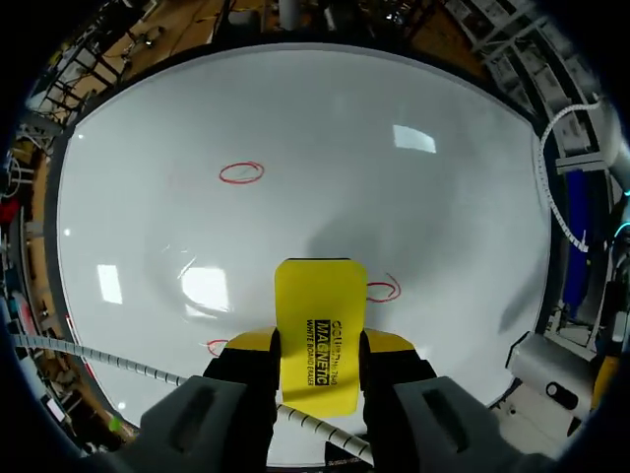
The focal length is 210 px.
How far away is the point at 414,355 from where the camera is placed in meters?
0.079

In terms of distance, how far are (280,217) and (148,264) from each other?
0.142m

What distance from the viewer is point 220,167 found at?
0.152 m

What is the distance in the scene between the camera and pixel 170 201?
5.87 inches

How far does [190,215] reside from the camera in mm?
152

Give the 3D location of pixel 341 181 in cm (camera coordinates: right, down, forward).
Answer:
(1.7, -4.8, 16.2)

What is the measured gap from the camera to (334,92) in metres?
0.155

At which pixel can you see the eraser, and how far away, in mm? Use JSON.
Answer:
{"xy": [320, 336], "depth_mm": 105}

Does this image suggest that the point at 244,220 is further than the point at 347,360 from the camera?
Yes

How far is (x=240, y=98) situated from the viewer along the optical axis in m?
0.148

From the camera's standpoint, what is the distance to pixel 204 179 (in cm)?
15.1

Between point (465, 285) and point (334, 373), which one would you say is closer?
point (334, 373)

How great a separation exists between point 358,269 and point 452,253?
0.428 ft

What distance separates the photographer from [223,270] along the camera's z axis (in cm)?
15.8

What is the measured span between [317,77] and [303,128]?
0.204 ft

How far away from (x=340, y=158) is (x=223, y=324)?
0.175 meters

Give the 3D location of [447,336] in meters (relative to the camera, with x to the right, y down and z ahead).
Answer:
(0.144, 0.107, 0.184)

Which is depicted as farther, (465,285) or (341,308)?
(465,285)
